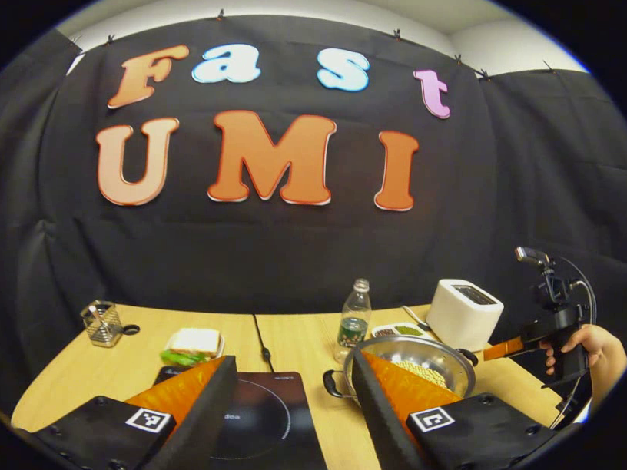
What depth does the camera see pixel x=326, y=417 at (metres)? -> About 0.303 metres from the camera.
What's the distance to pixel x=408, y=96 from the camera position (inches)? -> Around 24.6 inches.
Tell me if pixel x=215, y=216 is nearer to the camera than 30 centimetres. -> no
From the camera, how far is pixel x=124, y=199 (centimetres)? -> Around 55.5 centimetres.
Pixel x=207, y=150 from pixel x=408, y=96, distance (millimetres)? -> About 638 millimetres.
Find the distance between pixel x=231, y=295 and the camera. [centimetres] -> I'd say 70.3 centimetres.
